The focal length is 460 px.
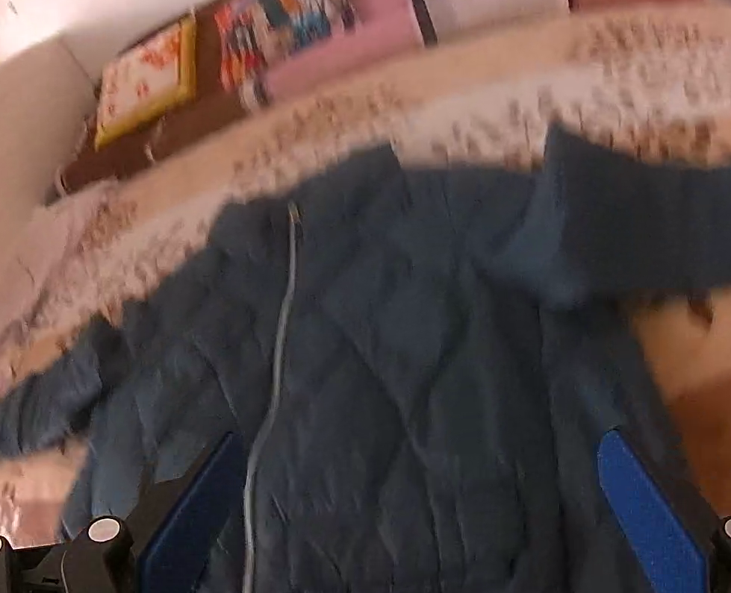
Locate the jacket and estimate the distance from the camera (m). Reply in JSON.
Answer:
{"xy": [424, 383], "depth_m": 0.311}

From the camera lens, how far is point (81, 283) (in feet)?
2.581

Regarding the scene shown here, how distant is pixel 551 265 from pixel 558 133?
13.9cm

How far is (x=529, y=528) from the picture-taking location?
21.9 cm

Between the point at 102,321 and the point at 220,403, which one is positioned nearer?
the point at 220,403

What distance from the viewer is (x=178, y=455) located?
0.349 m

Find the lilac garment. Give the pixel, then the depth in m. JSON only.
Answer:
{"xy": [28, 300], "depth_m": 0.795}

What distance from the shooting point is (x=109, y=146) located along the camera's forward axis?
3.702 ft

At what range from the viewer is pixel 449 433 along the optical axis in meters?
0.277

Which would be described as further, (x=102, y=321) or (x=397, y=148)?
(x=397, y=148)

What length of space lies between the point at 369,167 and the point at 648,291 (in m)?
0.346

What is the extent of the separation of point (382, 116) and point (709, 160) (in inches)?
19.43

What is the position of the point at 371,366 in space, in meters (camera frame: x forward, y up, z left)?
(0.348, -0.053, -0.004)

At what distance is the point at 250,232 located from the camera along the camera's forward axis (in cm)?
52.1

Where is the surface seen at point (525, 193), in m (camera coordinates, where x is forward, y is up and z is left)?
(0.416, 0.100, -0.151)

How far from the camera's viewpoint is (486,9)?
845 mm

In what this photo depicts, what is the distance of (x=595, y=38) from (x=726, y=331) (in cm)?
68.7

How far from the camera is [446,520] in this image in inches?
9.43

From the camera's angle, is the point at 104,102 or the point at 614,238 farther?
the point at 104,102
